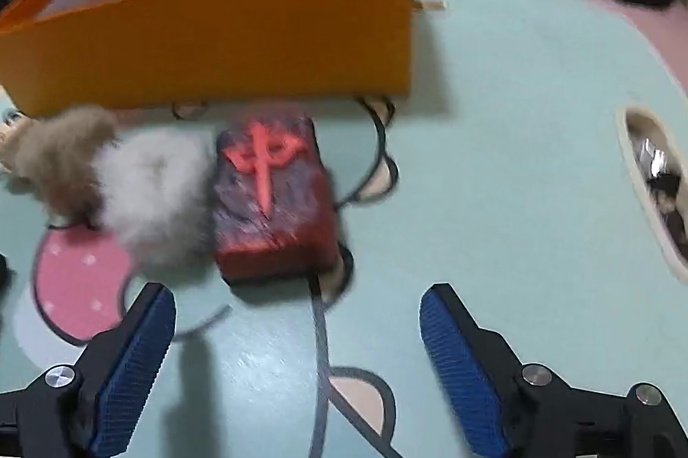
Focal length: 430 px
Someone meant to say 'the right one' of the small toy @ column 271, row 209 and the white fur ball @ column 153, row 178, as the camera sees them, but said 'the left one' by mistake. Which did they intend, the white fur ball @ column 153, row 178 or the small toy @ column 271, row 209? Return JSON.
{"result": "the small toy"}

Photographed from the same distance, which would take up more pixels in the image, the orange box @ column 226, row 8 or the white fur ball @ column 153, row 178? Return JSON.
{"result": "the orange box"}

Should a person facing the camera turn right to look at the orange box @ column 226, row 8? Return JSON.
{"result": "yes"}

Which side of the small toy @ column 271, row 209 would I tap, right or left as seen in the image, to move it farther from the white fur ball @ column 153, row 178? Return JSON.
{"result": "left"}

If the orange box @ column 226, row 8 were knocked straight sideways toward the farther of the photo's left and right edges, which edge would it head for, right or left? Return JSON.
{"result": "right"}

